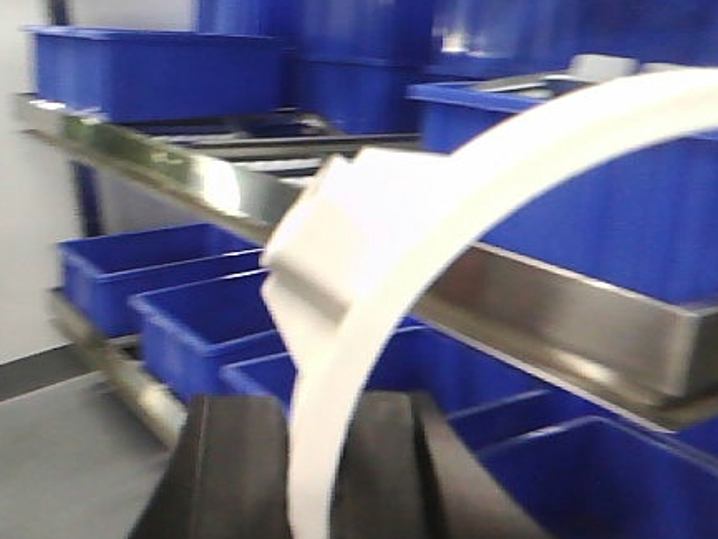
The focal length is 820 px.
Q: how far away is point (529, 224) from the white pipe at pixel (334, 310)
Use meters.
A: 0.727 metres
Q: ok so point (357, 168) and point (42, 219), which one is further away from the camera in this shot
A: Point (42, 219)
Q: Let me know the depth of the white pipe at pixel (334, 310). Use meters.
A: 0.091 metres
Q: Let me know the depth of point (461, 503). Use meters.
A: 0.086 metres
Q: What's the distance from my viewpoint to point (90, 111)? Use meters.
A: 1.607 metres
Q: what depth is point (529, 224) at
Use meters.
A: 0.798 metres
